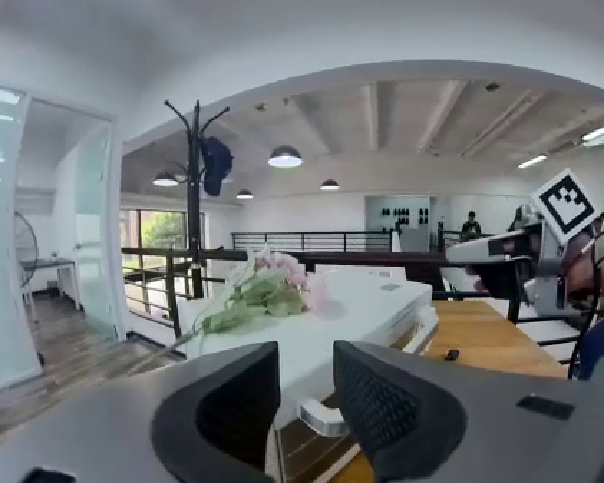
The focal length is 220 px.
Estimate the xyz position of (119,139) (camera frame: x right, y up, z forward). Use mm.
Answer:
(-1970, 1088, 1807)

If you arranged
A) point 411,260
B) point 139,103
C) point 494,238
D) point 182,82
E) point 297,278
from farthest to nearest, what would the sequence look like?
1. point 139,103
2. point 182,82
3. point 411,260
4. point 297,278
5. point 494,238

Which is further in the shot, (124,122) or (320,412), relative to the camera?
(124,122)

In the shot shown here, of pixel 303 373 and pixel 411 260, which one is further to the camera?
pixel 411 260

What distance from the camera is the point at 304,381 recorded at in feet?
0.56

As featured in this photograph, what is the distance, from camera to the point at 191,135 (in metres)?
0.86

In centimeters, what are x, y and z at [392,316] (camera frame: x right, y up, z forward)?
(12.7, -10.6, 28.4)

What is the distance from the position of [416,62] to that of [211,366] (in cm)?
156.7

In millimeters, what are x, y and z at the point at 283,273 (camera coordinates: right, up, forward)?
(-26, -44, 298)

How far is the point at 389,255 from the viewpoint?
1169mm

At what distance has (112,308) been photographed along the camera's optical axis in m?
1.85

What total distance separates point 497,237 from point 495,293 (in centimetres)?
8.7

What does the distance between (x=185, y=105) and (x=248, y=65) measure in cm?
67.6

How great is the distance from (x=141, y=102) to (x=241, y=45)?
1426mm

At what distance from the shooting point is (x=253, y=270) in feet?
0.95

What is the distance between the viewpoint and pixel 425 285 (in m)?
0.40

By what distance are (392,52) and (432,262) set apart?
1.27m

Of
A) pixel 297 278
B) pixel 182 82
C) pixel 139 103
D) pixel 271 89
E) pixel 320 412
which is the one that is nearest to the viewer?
pixel 320 412

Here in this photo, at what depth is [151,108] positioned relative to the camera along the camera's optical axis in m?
1.79

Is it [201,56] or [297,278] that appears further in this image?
[201,56]

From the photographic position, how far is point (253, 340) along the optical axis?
0.22 meters

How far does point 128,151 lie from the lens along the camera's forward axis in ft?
6.96

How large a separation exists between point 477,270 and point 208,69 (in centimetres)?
223.5
